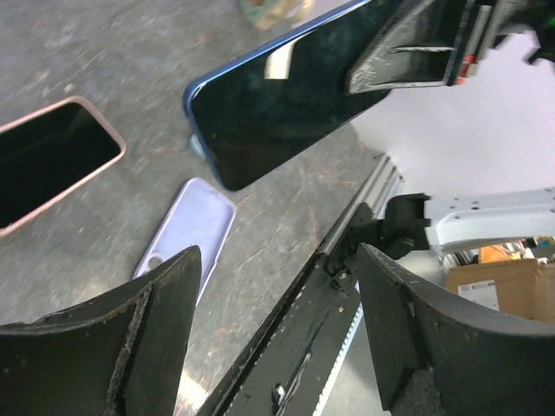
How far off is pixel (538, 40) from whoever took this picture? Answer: Roughly 0.271 m.
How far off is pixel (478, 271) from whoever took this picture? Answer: Roughly 0.782 m.
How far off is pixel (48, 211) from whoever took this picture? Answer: Roughly 0.312 m.
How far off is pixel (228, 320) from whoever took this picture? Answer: Roughly 0.406 m.
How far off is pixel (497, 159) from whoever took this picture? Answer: Roughly 0.724 m.
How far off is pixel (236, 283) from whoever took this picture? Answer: Roughly 0.429 m.
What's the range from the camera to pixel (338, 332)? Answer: Roughly 0.523 m.
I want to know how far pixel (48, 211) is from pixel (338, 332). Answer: Roughly 0.415 m.
